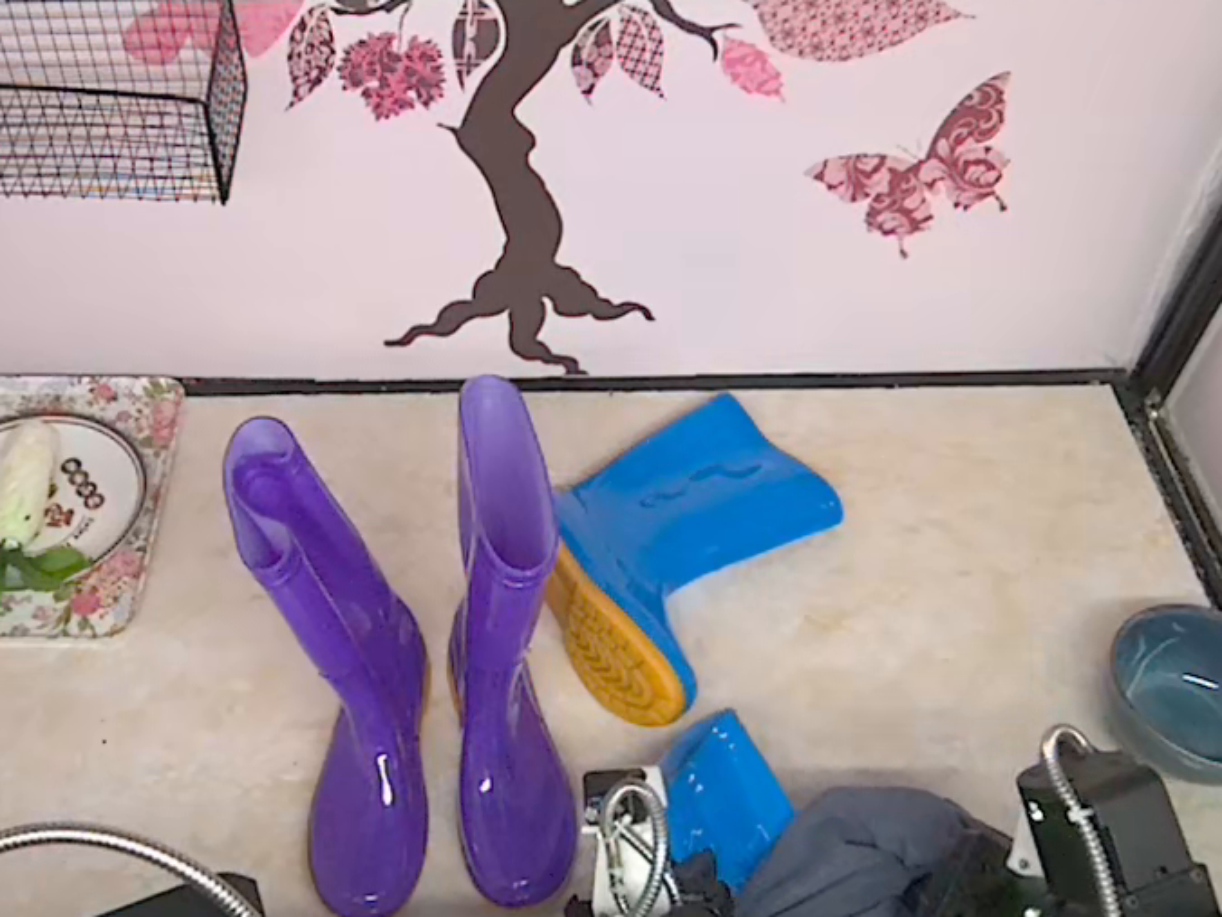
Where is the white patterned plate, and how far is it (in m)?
(102, 480), 1.149 m
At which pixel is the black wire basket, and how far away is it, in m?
(80, 96), 0.821 m
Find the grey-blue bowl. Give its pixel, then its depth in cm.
(1204, 700), 100.4 cm
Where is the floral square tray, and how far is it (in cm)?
(42, 505), 109.8 cm
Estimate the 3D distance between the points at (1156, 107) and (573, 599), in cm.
64.0
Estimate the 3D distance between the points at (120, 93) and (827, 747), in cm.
67.3
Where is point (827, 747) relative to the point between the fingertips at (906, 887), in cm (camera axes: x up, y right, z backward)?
6.0, -1.0, -15.5
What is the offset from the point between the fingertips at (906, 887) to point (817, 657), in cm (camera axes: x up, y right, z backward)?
12.0, 0.1, -22.3
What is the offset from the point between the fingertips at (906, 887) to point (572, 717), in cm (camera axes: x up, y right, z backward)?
7.8, -19.9, -18.6
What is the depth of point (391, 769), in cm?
90.0
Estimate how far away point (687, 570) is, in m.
1.085
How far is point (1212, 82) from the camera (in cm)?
107.2
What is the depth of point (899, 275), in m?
1.204
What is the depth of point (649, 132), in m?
1.082
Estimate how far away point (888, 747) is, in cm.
98.7
